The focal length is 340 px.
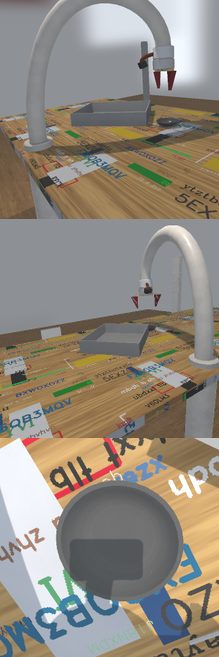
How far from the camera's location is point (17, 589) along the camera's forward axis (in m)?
0.256

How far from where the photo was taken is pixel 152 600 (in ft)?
0.798

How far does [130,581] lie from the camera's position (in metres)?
0.230

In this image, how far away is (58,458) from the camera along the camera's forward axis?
21.9 centimetres

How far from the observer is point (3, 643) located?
27.5 cm

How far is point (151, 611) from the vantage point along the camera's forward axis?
247 mm

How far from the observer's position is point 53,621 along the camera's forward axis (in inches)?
10.30

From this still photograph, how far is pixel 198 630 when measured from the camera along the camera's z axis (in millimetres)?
246

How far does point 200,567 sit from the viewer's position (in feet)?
0.751
